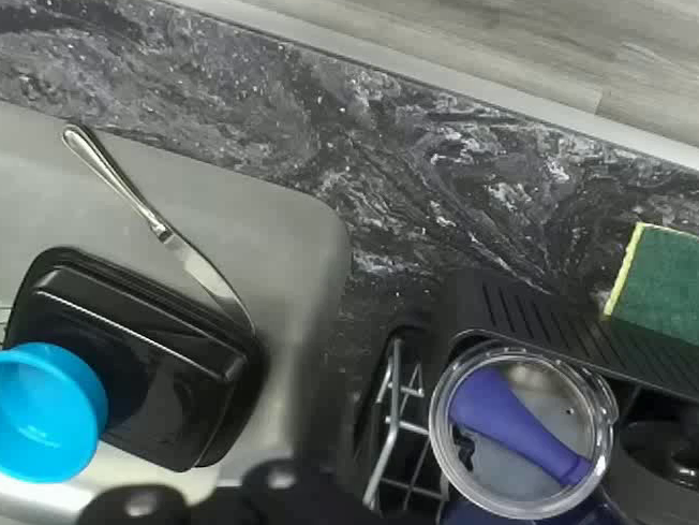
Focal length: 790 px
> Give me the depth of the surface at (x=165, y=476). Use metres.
About 0.748 metres.
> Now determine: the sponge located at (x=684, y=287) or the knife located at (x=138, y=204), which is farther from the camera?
The knife, I'd say.
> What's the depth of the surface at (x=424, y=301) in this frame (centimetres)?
Estimated at 52.1 centimetres.
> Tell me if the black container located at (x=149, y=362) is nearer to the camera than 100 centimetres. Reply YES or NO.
YES
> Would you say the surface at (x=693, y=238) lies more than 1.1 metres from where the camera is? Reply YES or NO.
NO
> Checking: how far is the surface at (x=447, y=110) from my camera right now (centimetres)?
The surface at (x=447, y=110) sits about 48.6 centimetres away.
